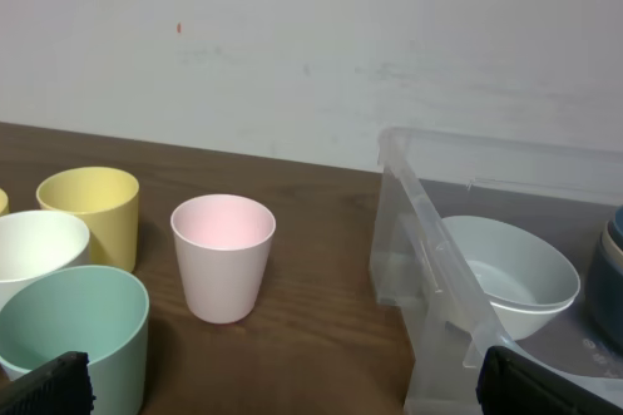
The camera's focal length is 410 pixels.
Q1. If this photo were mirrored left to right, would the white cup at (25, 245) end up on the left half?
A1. No.

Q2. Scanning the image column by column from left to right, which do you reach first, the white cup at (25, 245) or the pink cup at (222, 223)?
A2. The white cup.

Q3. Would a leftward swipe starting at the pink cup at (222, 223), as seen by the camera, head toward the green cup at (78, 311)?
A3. Yes.

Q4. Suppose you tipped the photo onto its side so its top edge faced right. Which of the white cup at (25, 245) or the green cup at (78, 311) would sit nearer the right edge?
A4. The white cup.

